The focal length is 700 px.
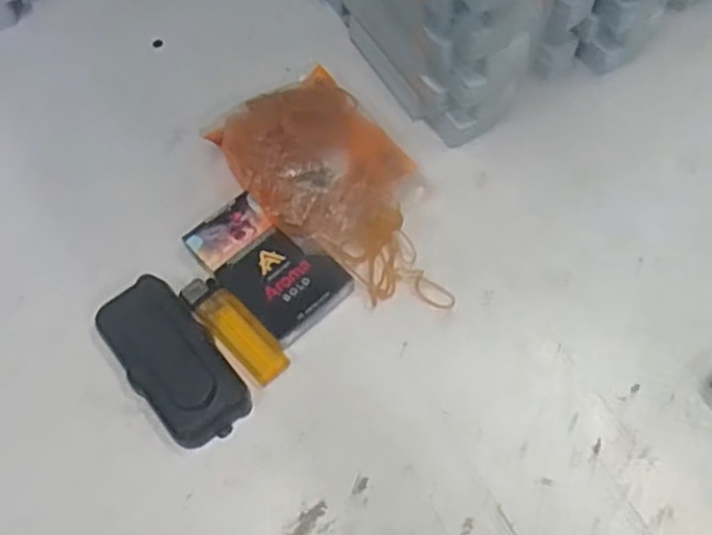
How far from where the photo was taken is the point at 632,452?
0.396 m

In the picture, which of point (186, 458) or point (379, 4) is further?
point (379, 4)

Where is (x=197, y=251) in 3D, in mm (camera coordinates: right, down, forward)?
(-100, -10, 440)

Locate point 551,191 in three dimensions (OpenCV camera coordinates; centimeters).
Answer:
(13.3, -5.1, 47.6)

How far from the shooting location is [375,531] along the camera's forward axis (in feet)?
1.253

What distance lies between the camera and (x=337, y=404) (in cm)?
41.3

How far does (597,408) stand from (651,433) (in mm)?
32

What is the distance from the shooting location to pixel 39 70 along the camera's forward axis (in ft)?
1.672

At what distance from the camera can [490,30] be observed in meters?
0.398

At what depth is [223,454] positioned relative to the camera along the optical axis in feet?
1.317

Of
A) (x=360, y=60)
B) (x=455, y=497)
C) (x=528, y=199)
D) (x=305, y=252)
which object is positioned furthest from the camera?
(x=360, y=60)

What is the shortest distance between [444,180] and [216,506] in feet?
0.824

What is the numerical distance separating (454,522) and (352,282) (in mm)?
150

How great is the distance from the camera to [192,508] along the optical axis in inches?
15.30

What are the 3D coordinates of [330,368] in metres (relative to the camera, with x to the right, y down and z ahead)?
(-0.015, 0.061, 0.423)

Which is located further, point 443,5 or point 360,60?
point 360,60

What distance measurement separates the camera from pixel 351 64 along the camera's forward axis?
0.529 metres

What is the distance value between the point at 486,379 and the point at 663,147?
0.217m

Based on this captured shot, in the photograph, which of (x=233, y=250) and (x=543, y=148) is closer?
(x=233, y=250)

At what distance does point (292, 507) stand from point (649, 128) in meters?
0.355

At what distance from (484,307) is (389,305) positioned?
6.0cm

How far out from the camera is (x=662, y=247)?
17.90 inches

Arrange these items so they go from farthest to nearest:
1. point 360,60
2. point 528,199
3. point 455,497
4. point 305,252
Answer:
point 360,60 → point 528,199 → point 305,252 → point 455,497
